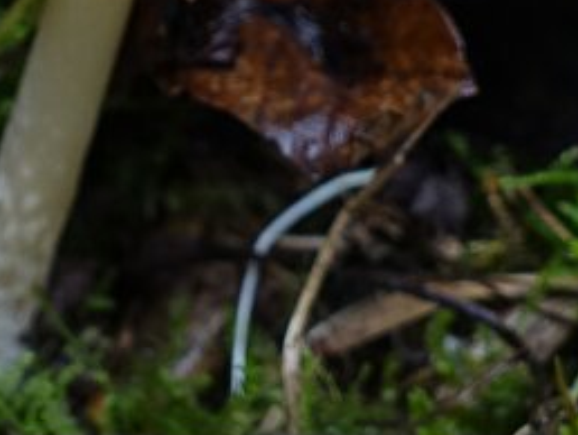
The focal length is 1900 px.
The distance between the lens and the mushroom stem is 221 mm.
